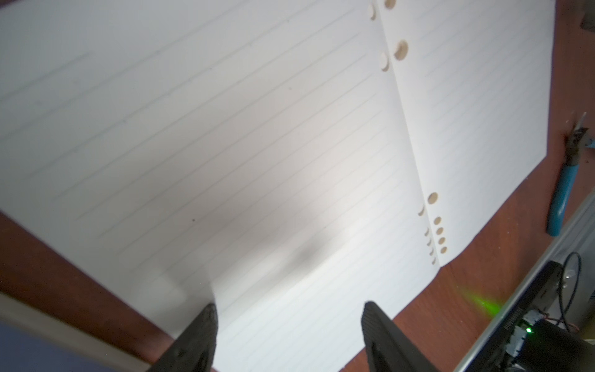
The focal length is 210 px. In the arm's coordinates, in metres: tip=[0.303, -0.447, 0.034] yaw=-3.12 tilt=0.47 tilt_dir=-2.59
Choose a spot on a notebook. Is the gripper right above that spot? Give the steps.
Notebook: pixel (263, 158)
Where the gripper would land: (283, 286)
Offset right in the picture: about -0.009 m
Offset up in the picture: about 0.063 m
Picture right, in the arm's axes = (cos(yaw), sin(yaw)) = (cos(-3.12), sin(-3.12)) = (-1.000, -0.022)
Picture up, in the arm's axes = (-sin(yaw), cos(yaw)) = (0.022, -1.000)
Move = offset right * picture right + offset up * picture up = -0.009 * (-1.000, -0.022) + 0.063 * (0.022, -1.000) = (0.010, -0.063) m
Goal = tip + move = (0.303, -0.447) + (0.010, -0.063) = (0.313, -0.510) m
Length of the move = sqrt(0.010^2 + (-0.063)^2) = 0.064 m
Lined up (within 0.02 m)? 0.064 >= 0.02, so no
